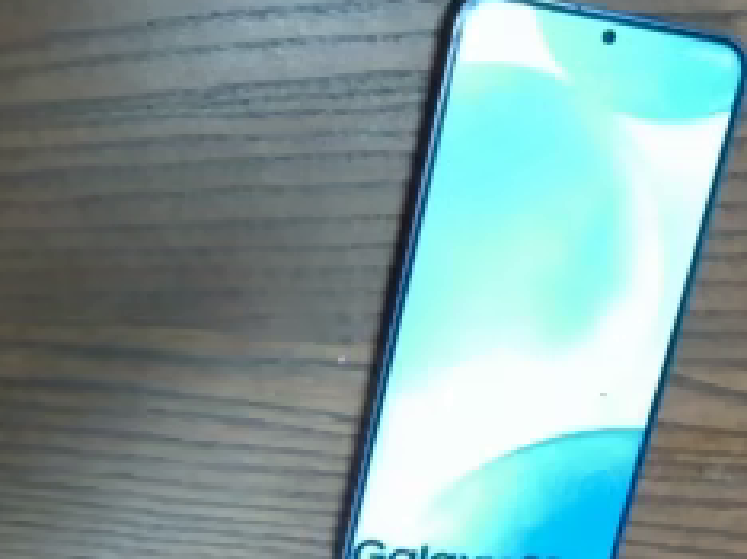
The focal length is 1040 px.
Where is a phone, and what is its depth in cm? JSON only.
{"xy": [585, 100], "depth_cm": 24.7}
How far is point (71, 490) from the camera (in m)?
0.26
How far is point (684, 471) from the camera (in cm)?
28.6
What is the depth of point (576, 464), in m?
0.27
